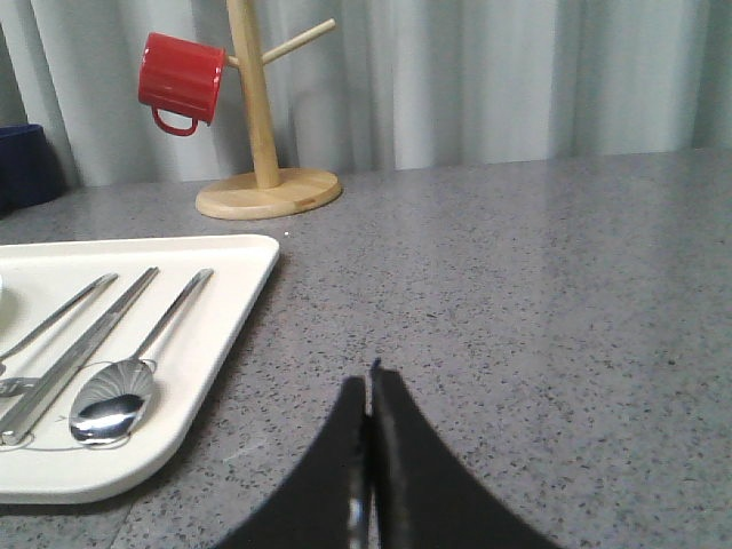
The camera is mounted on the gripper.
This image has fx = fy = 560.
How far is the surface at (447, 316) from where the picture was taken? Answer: Approximately 0.335 meters
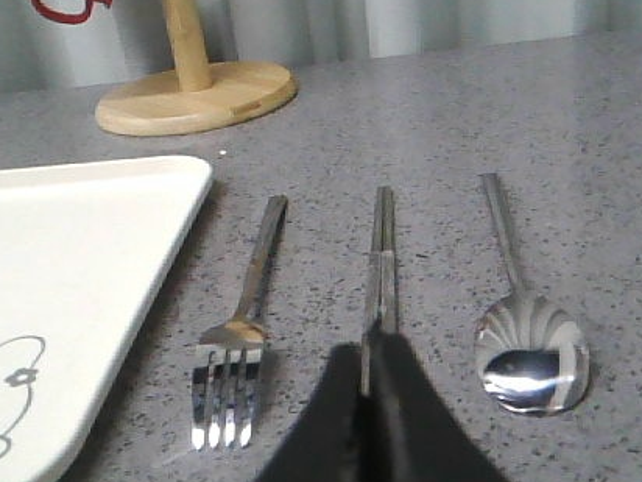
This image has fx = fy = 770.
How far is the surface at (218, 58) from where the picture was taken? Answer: Approximately 0.667 meters
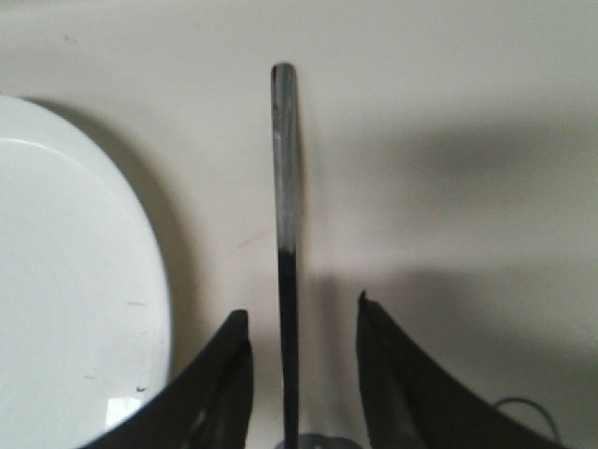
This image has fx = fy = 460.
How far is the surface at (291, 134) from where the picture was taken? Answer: Approximately 0.169 meters
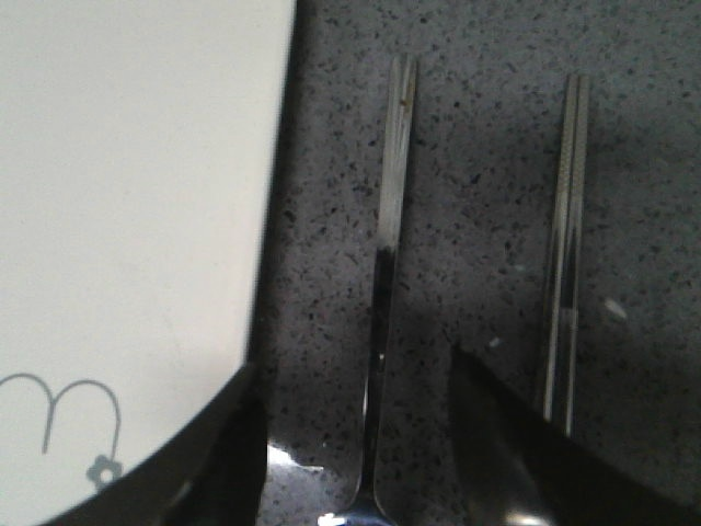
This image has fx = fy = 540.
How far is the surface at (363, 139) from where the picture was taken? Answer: Approximately 0.179 meters
